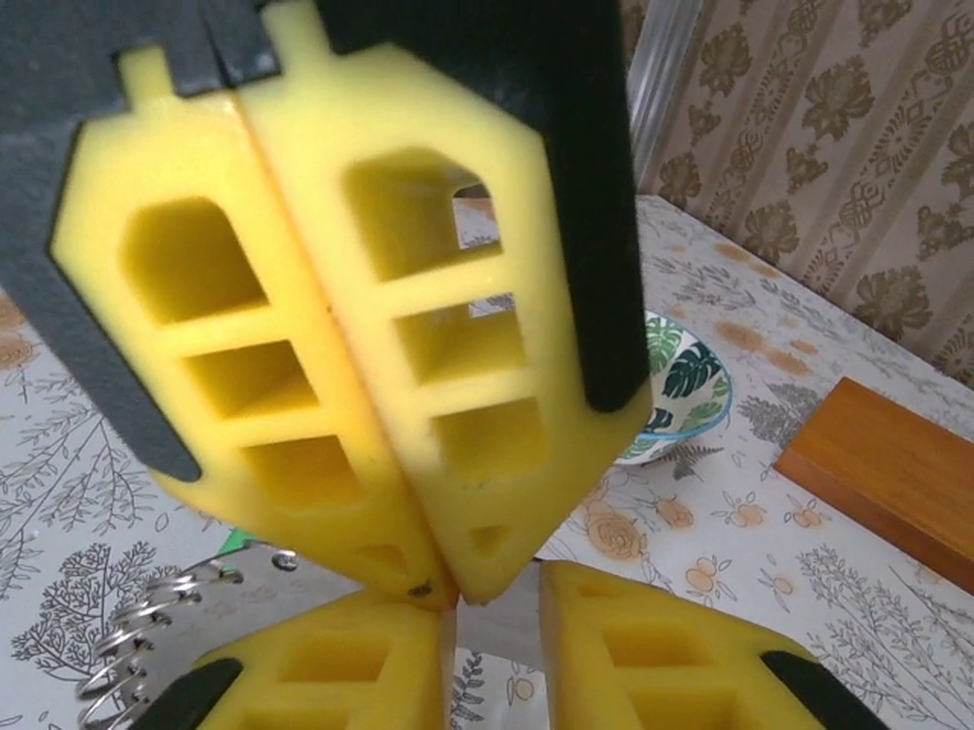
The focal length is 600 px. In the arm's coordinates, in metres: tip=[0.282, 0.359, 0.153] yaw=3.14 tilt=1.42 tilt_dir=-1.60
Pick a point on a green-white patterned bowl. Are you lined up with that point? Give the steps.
Green-white patterned bowl: pixel (684, 387)
Where the gripper would land if it went straight down: below the image
Offset right in the image ~ 0.130 m
Offset up in the image ~ 0.212 m
Image right, in the arm's axes = (cos(yaw), sin(yaw)) = (cos(3.14), sin(3.14)) = (-1.000, 0.002)
Image up, in the arm's axes = (-sin(yaw), cos(yaw)) = (-0.002, -1.000)
Move = offset right * image right + offset up * image up = 0.130 * (-1.000, 0.002) + 0.212 * (-0.002, -1.000) = (-0.130, -0.212) m
Goal = tip + move = (0.282, 0.359) + (-0.130, -0.212) = (0.152, 0.147) m
Distance to move = sqrt((-0.130)**2 + (-0.212)**2) = 0.249 m
Lined up (within 0.02 m)? 0.249 >= 0.02, so no
